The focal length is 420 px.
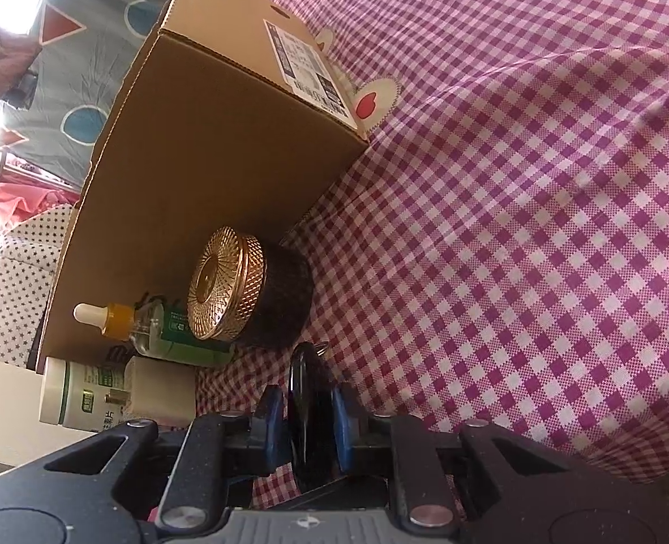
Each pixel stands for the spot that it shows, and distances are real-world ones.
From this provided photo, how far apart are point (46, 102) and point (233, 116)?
5.610 feet

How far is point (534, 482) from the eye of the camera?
6.2cm

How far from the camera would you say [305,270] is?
0.204m

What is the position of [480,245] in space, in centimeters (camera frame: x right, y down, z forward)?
(4.8, -0.9, 13.4)

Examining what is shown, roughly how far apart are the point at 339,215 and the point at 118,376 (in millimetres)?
210

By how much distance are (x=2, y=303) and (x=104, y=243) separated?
1.158 meters

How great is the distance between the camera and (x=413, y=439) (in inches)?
3.24

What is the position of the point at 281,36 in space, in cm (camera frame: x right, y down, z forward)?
(-3.0, -14.4, 22.9)

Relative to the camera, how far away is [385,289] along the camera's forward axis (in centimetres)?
16.4

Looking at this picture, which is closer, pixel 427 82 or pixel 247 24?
pixel 427 82

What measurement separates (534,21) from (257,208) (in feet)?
0.520

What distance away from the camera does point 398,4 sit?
0.216 metres

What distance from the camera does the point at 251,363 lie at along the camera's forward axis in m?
0.224

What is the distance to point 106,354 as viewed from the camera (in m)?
0.284

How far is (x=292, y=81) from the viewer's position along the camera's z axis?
18.0 cm

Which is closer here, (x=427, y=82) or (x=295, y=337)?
(x=427, y=82)

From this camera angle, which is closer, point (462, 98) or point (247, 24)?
point (462, 98)
